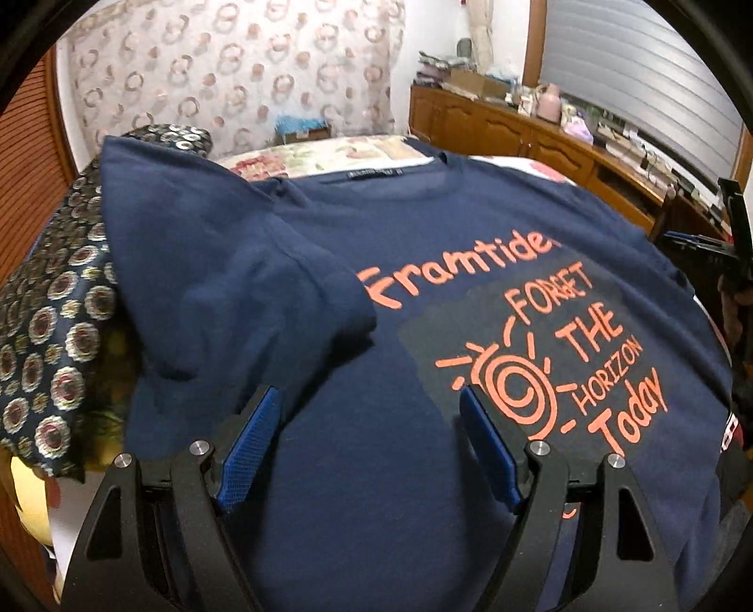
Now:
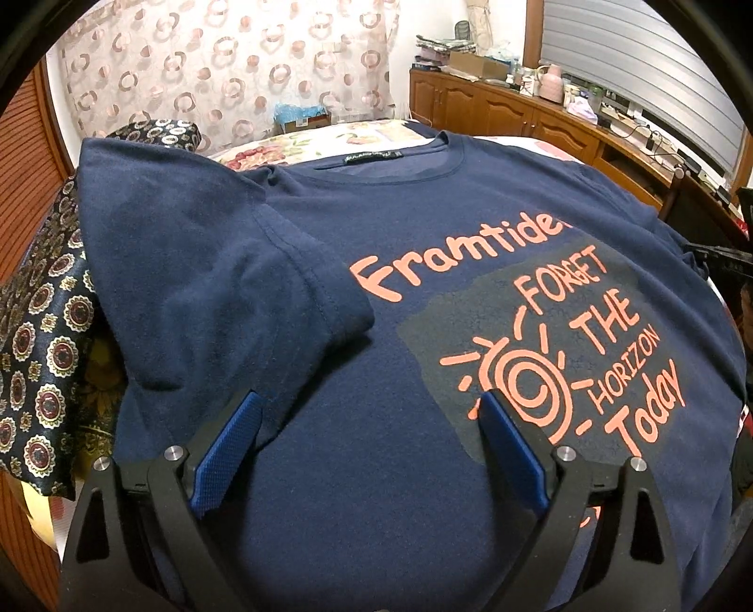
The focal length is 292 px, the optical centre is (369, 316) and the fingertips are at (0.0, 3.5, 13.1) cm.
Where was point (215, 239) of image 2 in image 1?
[227, 243]
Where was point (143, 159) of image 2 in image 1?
[162, 162]
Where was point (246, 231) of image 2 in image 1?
[256, 238]
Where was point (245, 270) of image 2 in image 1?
[257, 274]
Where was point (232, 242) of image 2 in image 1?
[244, 247]
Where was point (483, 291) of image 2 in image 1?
[476, 302]
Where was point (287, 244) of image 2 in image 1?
[297, 253]
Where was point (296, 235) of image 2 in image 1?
[305, 246]
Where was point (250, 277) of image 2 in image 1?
[262, 280]
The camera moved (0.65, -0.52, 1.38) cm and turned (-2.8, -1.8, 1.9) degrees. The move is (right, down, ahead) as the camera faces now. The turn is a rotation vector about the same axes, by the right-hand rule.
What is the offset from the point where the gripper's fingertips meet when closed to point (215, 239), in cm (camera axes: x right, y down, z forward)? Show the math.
Match in image 1: (227, 243)
Lens distortion: too large to triangulate
Depth ≈ 14.5 cm
Right of the camera ≈ -8.7 cm
Down from the camera ≈ -4.4 cm
Offset = (right, down, depth) - fingertips = (-8.7, -4.4, 14.5) - (0.0, 3.5, 13.1) = (-8.7, -7.9, 1.4) cm
Between the fingers? no
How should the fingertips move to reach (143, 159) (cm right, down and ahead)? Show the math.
Match in image 1: (162, 162)
Lens distortion: too large to triangulate
Depth ≈ 11.9 cm
Right of the camera ≈ -14.0 cm
Down from the camera ≈ -9.7 cm
Offset = (right, down, depth) - fingertips = (-14.0, -9.7, 11.9) - (0.0, 3.5, 13.1) = (-14.0, -13.2, -1.2) cm
Between the fingers? no
